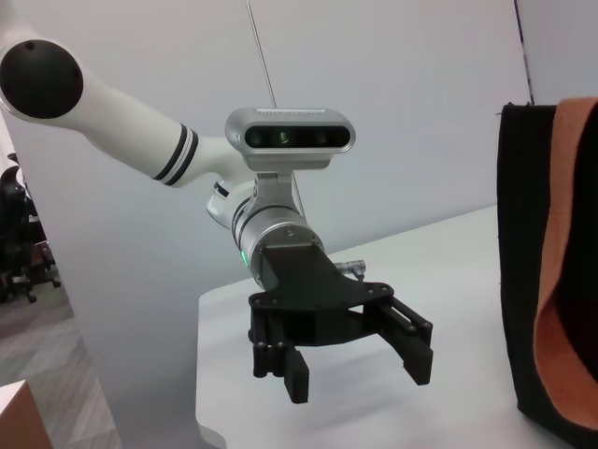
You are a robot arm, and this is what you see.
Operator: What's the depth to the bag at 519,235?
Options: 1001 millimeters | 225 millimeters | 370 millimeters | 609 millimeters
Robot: 370 millimeters
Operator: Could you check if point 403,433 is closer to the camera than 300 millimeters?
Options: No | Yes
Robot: No
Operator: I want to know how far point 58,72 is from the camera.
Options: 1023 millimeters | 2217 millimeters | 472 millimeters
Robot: 472 millimeters
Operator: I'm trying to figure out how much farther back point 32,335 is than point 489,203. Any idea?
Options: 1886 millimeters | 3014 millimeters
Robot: 1886 millimeters
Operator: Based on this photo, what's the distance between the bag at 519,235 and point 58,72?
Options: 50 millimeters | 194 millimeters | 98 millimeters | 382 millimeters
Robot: 382 millimeters
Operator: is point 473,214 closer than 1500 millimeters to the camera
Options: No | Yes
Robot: Yes
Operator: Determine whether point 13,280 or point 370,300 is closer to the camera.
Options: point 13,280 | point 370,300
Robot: point 370,300
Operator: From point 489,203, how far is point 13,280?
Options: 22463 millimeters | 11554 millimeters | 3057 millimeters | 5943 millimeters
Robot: 3057 millimeters
